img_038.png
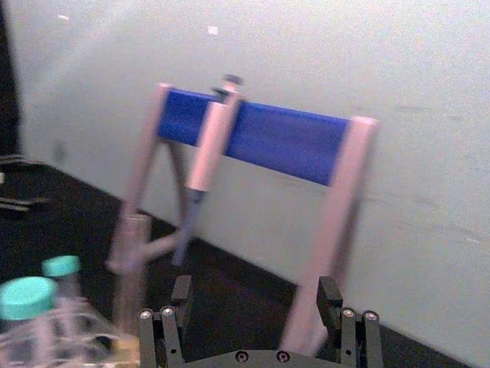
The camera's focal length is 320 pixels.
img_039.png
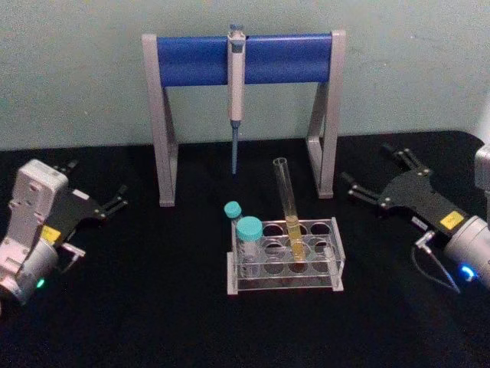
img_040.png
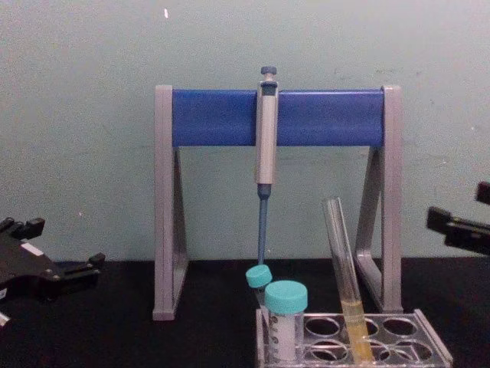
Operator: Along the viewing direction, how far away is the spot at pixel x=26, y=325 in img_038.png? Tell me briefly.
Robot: Maybe 21.9 cm.
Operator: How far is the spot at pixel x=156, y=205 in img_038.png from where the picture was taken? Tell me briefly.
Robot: About 65.2 cm from the camera.
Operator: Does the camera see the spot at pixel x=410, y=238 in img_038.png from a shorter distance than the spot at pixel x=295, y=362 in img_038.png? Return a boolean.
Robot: False
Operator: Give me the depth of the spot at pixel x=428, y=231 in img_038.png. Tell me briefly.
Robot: Depth: 38.4 cm.
